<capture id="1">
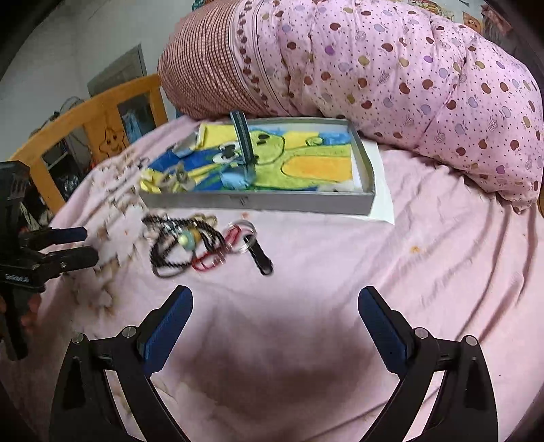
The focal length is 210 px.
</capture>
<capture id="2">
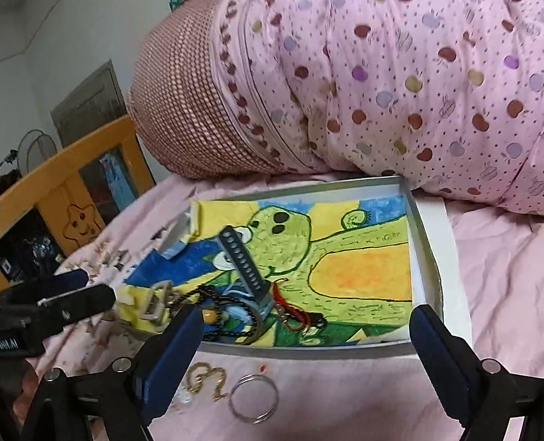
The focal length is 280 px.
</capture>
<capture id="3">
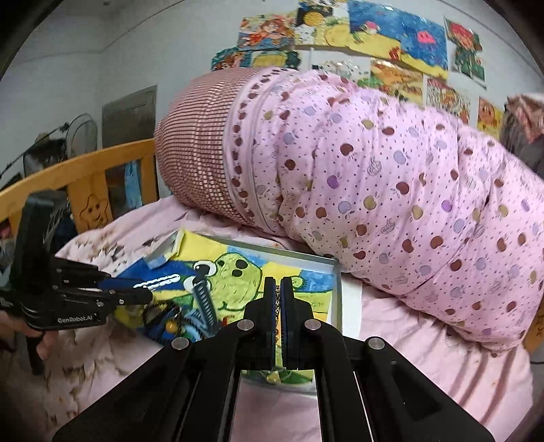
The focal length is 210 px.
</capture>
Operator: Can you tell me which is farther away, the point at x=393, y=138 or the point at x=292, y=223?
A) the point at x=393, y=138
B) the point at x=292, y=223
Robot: B
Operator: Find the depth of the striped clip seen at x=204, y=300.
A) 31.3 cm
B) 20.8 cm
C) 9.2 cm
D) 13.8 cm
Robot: B
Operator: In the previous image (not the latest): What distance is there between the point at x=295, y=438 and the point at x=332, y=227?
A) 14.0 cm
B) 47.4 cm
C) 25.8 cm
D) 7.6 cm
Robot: C
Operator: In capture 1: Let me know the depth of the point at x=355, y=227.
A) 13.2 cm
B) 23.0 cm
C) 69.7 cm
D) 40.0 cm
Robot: B
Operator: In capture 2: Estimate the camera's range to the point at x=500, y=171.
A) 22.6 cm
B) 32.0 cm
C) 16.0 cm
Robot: A
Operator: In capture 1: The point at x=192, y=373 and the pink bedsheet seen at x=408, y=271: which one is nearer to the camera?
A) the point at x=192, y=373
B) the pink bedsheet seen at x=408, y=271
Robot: A
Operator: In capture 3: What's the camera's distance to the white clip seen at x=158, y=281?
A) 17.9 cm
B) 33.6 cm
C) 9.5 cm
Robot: B
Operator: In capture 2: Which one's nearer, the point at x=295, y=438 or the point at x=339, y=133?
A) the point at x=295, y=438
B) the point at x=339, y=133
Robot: A
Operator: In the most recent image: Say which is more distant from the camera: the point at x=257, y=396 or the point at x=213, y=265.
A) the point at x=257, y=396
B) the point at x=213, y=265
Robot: B
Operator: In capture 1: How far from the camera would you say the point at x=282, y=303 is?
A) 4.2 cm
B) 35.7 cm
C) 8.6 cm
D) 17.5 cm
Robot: D
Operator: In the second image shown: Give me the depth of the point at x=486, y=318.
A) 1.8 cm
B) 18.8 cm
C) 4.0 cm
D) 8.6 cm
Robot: B
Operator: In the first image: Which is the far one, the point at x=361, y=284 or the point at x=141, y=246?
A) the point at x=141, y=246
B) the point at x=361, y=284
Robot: A
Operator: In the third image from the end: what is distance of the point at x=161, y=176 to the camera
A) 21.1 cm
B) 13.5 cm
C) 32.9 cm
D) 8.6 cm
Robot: C
